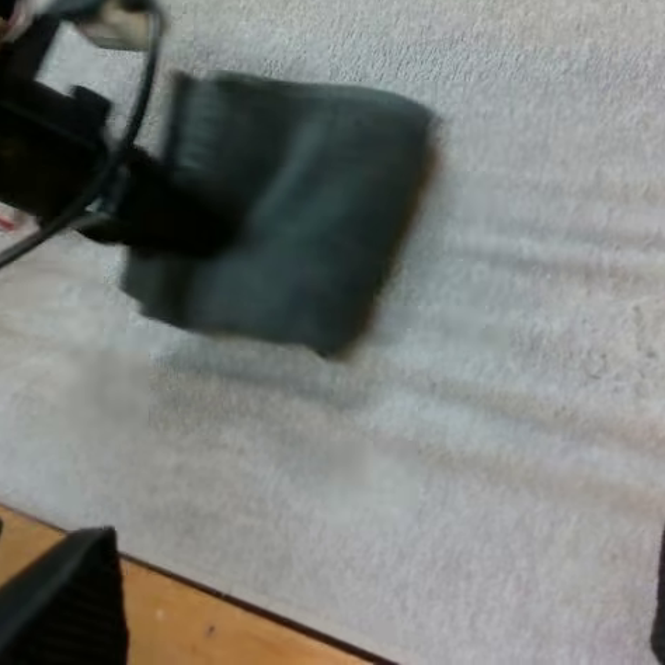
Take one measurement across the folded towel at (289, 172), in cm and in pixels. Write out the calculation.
Actual span ≈ 15.4 cm
Edge pixels: (246, 335), (313, 83)
Apparent span = √((313 − 246)² + (335 − 83)²) = 261 px
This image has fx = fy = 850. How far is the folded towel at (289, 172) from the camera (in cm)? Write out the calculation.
Depth = focal length × actual span ÷ apparent span = 850 × 15.4 ÷ 261 = 50.2 cm
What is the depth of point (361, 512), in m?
0.433
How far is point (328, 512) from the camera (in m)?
0.441
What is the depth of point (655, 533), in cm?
36.9
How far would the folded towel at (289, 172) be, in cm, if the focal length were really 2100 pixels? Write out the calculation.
Depth = focal length × actual span ÷ apparent span = 2100 × 15.4 ÷ 261 = 123.9 cm
